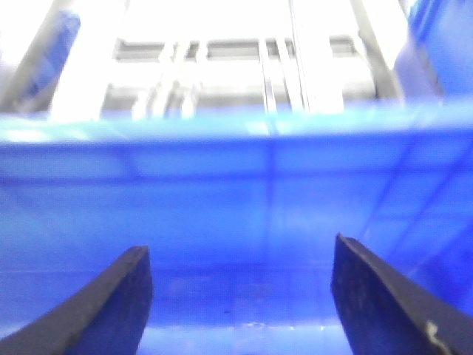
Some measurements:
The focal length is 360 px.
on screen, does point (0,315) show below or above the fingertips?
below
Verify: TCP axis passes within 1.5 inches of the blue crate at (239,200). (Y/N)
Y
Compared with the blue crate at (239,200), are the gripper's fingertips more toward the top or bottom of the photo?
bottom
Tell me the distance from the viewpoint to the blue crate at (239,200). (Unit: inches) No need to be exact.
8 inches
